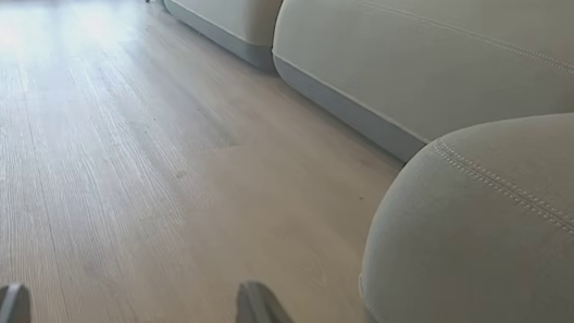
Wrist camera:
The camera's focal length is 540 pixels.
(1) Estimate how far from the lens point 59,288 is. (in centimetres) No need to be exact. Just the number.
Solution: 82
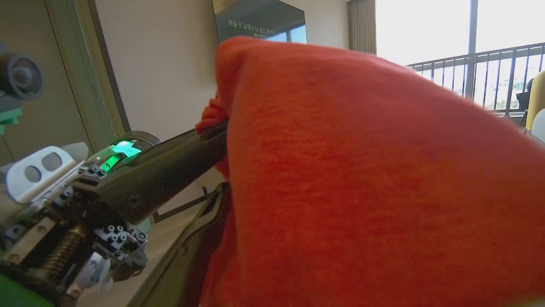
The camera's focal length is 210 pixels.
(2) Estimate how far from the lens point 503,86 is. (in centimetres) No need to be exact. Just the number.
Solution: 242
